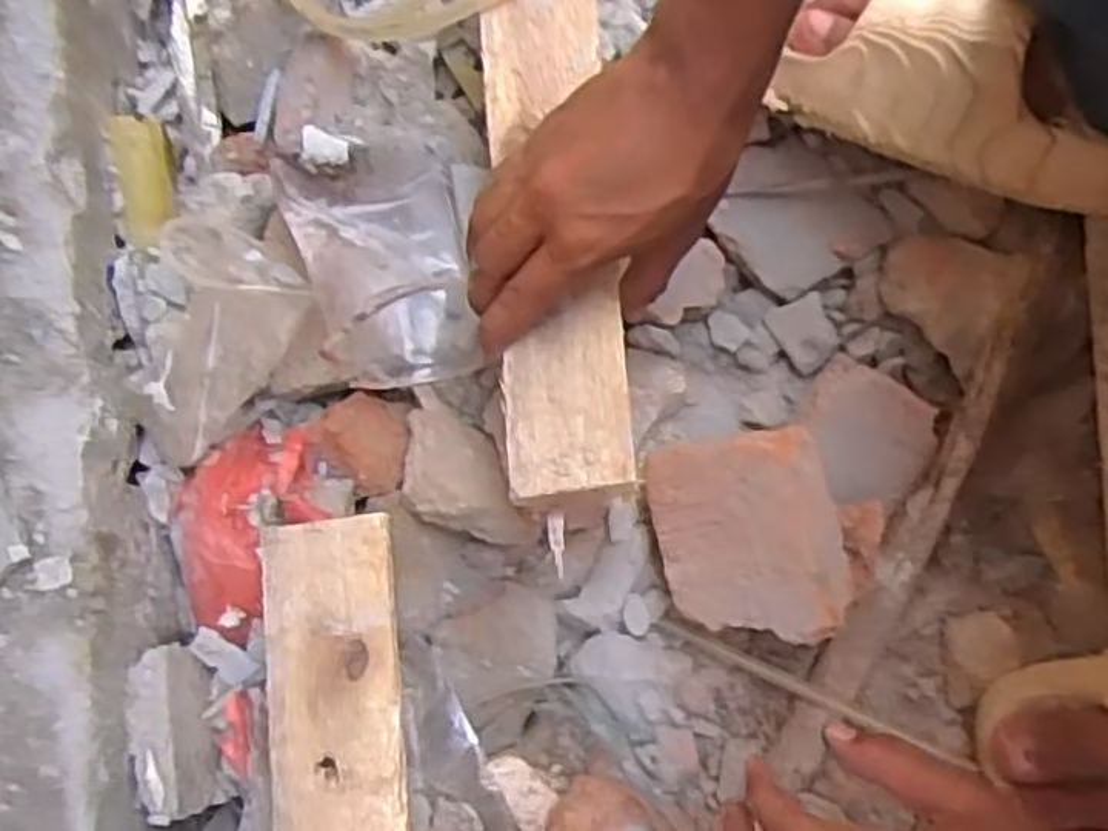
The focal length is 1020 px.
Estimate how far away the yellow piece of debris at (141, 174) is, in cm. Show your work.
Edges: (131, 114), (155, 246)
Actual size ≈ 7.3 cm
Apparent size = √((155 − 131)² + (246 − 114)²) = 134 px
Distance from the camera = focal length × actual size ÷ apparent size = 1020 × 7.3 ÷ 134 = 55.6 cm
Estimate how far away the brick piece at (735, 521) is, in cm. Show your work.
Edges: (793, 424), (794, 644)
Actual size ≈ 10.7 cm
Apparent size = √((794 − 793)² + (644 − 424)²) = 220 px
Distance from the camera = focal length × actual size ÷ apparent size = 1020 × 10.7 ÷ 220 = 49.6 cm
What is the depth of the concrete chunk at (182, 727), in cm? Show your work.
Edges: (154, 647), (191, 817)
Actual size ≈ 8.5 cm
Apparent size = √((191 − 154)² + (817 − 647)²) = 174 px
Distance from the camera = focal length × actual size ÷ apparent size = 1020 × 8.5 ÷ 174 = 49.8 cm
